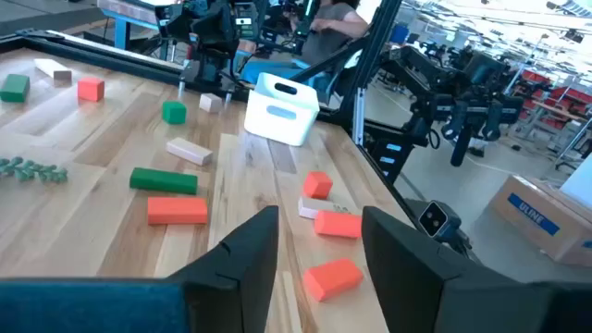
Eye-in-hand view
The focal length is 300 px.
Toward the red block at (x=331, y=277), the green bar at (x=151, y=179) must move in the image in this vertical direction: down.
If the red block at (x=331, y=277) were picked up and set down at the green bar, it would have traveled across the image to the left.
